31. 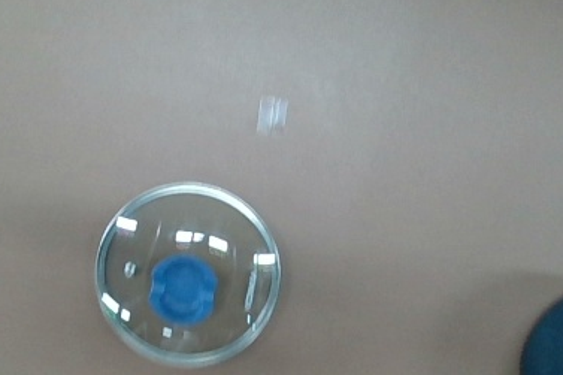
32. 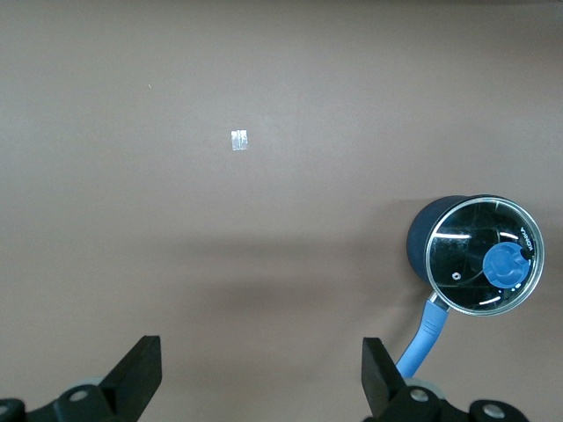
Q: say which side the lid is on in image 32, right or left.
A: Right.
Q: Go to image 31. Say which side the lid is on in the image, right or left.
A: Left.
